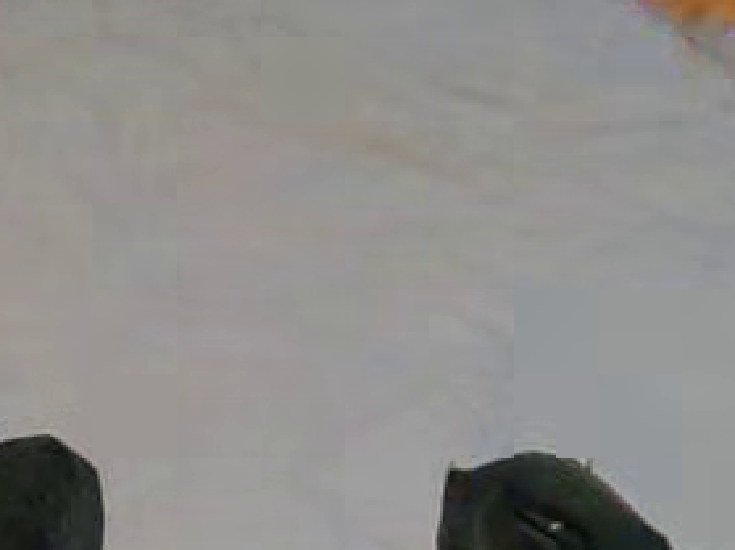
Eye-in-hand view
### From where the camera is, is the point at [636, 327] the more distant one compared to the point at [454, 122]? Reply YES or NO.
NO

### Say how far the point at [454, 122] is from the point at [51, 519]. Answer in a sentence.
The vector from the point at [454, 122] to the point at [51, 519] has a length of 69.6 cm.

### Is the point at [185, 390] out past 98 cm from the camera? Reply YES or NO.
NO

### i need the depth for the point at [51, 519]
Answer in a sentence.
The point at [51, 519] is at a depth of 7.9 cm.

